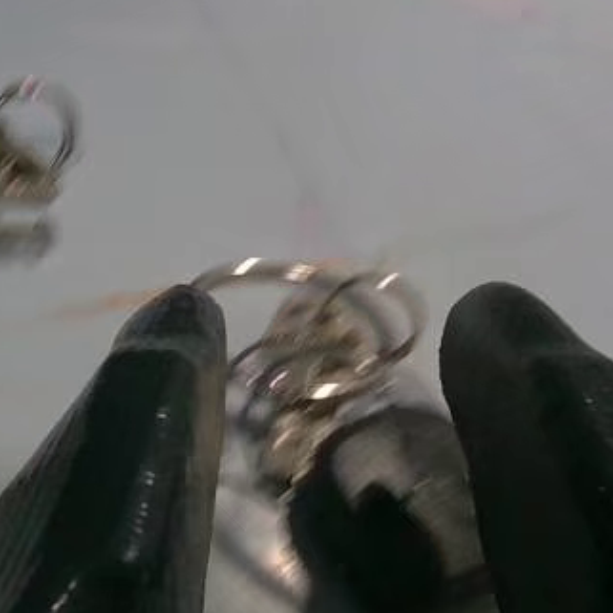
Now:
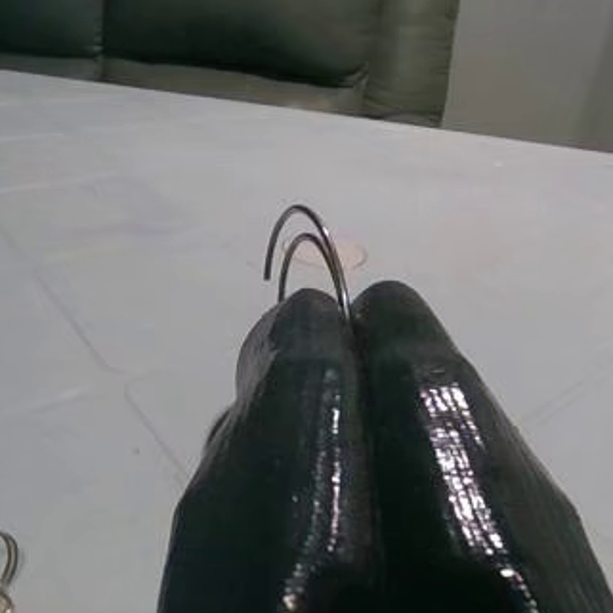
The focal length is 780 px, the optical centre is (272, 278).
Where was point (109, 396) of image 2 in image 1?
[213, 50]
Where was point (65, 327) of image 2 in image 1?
out of view
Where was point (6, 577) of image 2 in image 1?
[57, 160]
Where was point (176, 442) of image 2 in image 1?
[279, 107]
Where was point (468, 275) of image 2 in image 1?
out of view
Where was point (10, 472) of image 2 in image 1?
[87, 81]
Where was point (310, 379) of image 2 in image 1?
on the gripper
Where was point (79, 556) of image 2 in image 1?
[145, 169]
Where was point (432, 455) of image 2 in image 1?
on the gripper
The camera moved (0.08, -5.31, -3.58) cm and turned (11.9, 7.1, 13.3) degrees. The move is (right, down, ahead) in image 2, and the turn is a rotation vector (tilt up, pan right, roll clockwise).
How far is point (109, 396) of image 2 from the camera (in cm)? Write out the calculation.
In image 1: (213, 50)
Lens distortion: small
Corrected for the turn = (213, 50) rotated by (-11.9, -7.1, -13.3) degrees = (87, 244)
Shift in y = 244 − 396 = -152 px
Pixels from centre = 244 − 278 = -34 px
Depth = (focal length × move down − pixels from centre × move ahead) / shift = (780 × (-5.31) − (-34) × (-3.58)) / (-152) = (-4141.8 − 121.72) / (-152) = -4263.52 / (-152) = 28.0 cm
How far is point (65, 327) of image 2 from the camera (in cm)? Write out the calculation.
In image 1: out of view, so can't triangulate
Depth ≈ 32.1 cm
